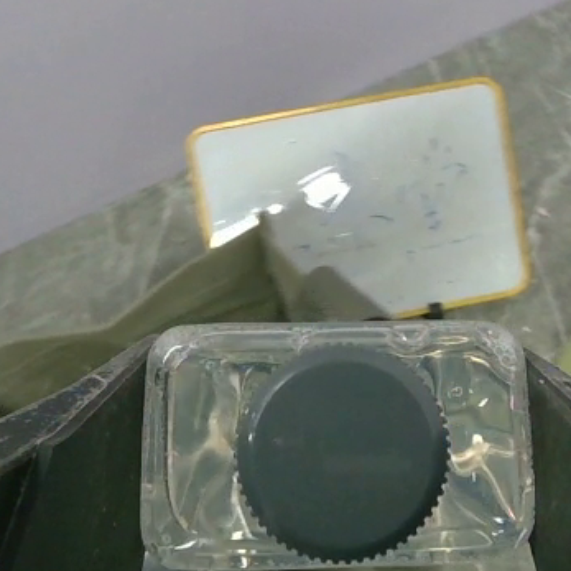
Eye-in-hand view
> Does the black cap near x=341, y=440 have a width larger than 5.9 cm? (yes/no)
No
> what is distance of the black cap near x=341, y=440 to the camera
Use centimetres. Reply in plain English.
From where the picture was taken, the black cap near x=341, y=440 is about 10.3 cm away.
